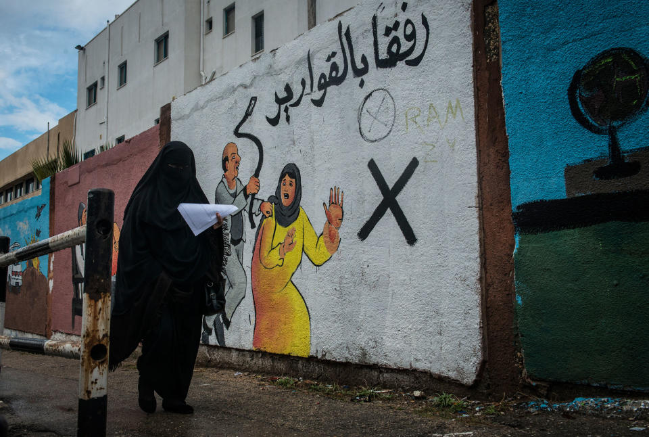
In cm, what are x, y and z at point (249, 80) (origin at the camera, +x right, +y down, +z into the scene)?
(-73, -136, 526)

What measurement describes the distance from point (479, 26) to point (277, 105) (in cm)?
207

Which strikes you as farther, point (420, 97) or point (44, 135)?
point (44, 135)

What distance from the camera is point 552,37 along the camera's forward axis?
10.2ft

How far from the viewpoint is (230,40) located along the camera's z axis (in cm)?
1678

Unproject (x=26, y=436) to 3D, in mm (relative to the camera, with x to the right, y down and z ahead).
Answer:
(-1516, 1107, 2717)

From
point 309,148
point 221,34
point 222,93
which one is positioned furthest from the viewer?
point 221,34

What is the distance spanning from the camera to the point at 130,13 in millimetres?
20469

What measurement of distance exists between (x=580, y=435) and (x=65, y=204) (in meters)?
8.54

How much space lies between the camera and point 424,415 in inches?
120

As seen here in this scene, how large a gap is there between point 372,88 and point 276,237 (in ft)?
5.14

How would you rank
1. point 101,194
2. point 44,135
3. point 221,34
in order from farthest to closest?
1. point 44,135
2. point 221,34
3. point 101,194

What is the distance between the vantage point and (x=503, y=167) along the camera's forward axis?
128 inches

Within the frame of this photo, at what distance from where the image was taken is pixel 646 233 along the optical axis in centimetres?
270

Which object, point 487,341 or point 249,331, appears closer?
point 487,341

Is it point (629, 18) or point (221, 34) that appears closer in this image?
point (629, 18)

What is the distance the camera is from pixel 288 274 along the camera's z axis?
4.58 meters

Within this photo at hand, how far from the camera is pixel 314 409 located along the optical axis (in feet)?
10.8

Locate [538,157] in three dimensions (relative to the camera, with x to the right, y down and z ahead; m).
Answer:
(1.24, -0.35, 3.09)

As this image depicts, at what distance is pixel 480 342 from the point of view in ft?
10.6

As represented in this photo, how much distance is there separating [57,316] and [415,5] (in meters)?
7.66

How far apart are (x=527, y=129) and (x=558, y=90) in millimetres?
270

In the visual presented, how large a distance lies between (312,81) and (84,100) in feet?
70.0
